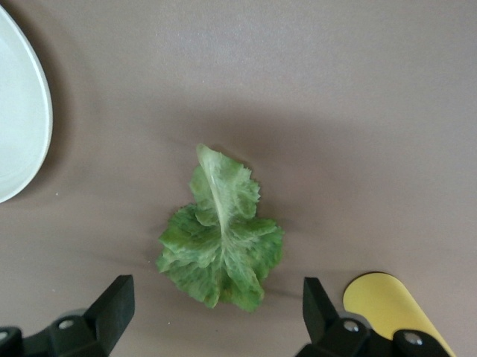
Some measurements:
Prompt: Going 50mm along the direction the fingers point: short of the lettuce leaf still?
Response: yes

Prompt: Q: lateral offset of the lettuce leaf from the end effector's fingertips. Report lengths in mm. Digits only. Positive means left.
Response: 6

